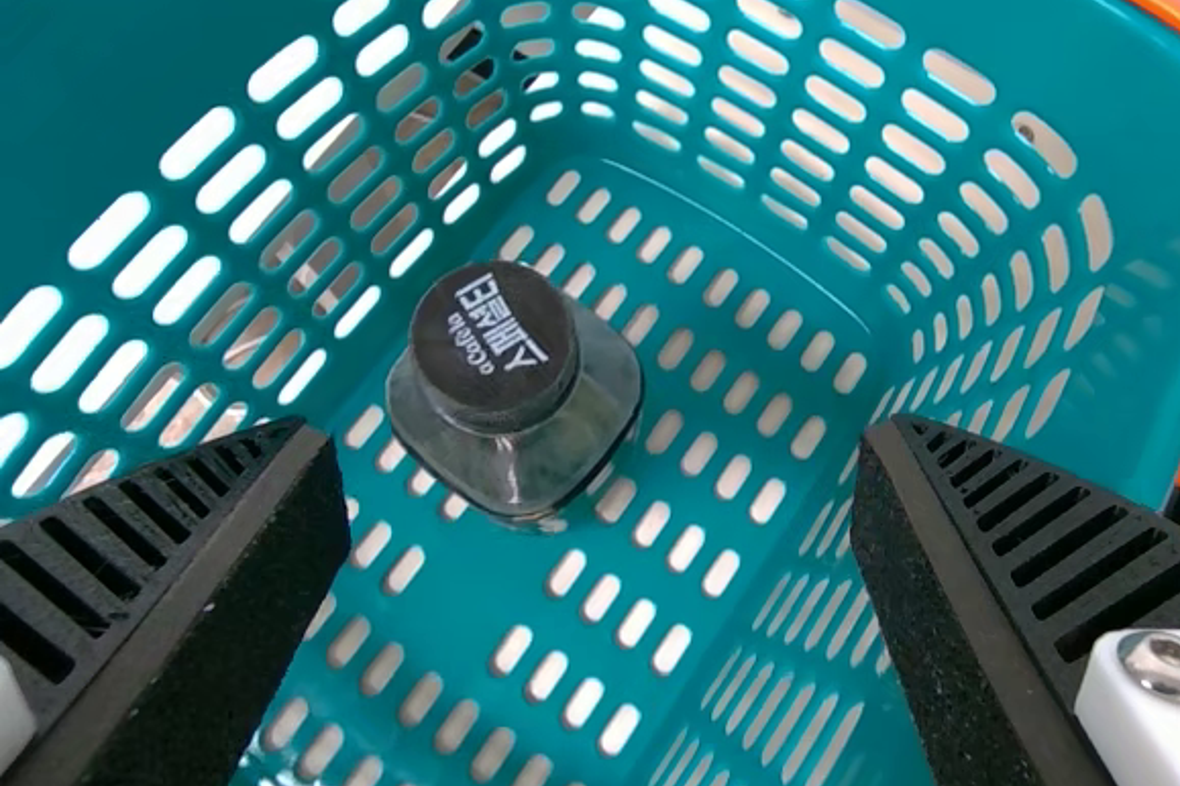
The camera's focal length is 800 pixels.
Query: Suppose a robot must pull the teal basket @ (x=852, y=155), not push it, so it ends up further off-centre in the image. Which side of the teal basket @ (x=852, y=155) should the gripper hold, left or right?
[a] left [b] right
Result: b
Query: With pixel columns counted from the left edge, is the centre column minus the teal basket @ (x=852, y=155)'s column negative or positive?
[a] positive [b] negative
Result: b
